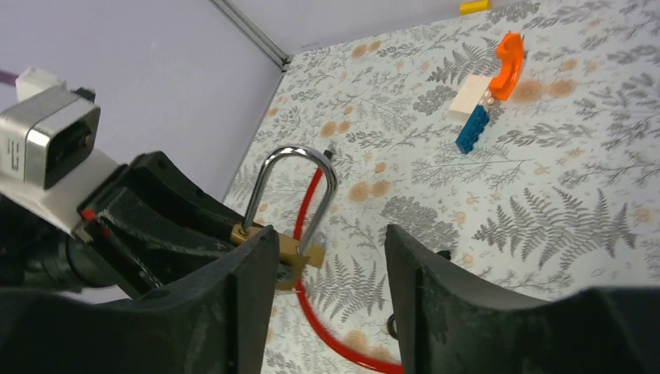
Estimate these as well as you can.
Input: What's the z-distance of pixel <444, 87> from the camera? A rough figure will do. Tell me briefly.
Output: The depth is 22 inches.
Input: Quick one: pixel <201, 216> or pixel <325, 223>, which is farther out from the camera? Tell me briefly.
Output: Looks like pixel <325, 223>.
Input: please estimate depth for pixel <207, 152>
A rough figure will do. Tell me briefly.
Output: Estimated at 34 inches.
